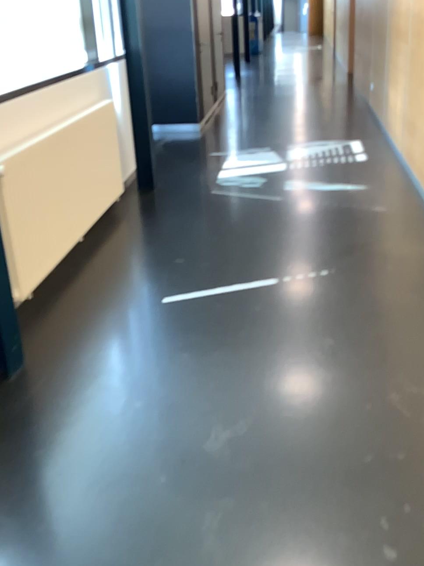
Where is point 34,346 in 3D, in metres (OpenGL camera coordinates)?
(-0.86, -0.31, -3.42)

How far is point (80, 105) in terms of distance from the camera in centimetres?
492

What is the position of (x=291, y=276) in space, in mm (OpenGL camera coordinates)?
(467, 36, -4076)

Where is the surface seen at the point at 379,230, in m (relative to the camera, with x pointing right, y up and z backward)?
(1.16, 0.36, -4.72)

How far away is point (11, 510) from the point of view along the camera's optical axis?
7.61 ft

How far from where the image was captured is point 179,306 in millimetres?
3784

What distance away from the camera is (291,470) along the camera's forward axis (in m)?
2.43

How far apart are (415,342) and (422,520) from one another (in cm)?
122

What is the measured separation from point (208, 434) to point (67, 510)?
61cm

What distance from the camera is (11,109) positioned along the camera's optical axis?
3904 mm

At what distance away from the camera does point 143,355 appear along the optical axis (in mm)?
3286

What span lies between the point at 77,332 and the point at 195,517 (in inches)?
60.5

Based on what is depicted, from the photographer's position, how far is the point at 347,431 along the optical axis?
2633mm

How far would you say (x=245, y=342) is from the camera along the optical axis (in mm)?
3356

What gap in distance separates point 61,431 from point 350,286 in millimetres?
1881

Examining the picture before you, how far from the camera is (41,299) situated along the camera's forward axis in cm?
395
